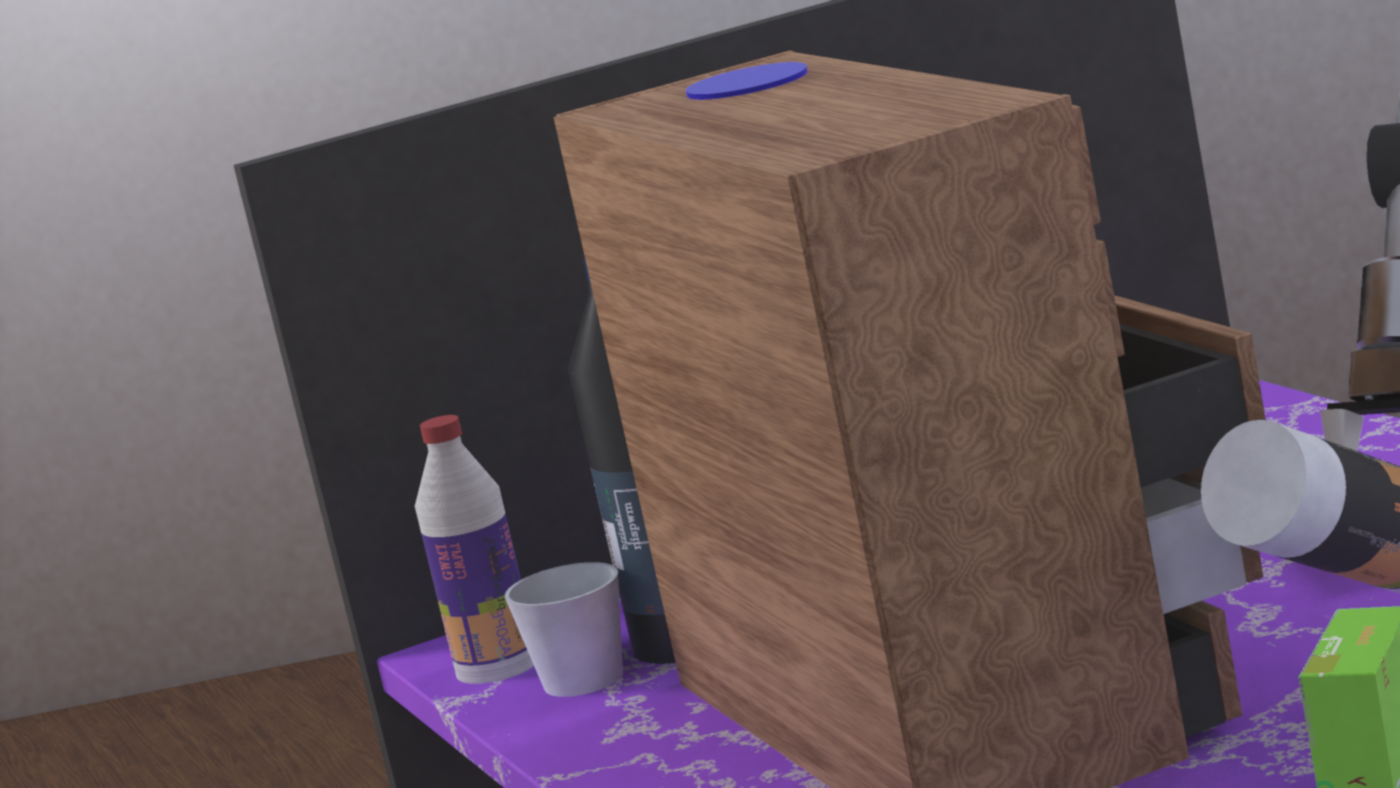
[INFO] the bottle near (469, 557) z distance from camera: 2.3m
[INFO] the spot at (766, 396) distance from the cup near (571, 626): 0.4m
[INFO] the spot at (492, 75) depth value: 5.1m
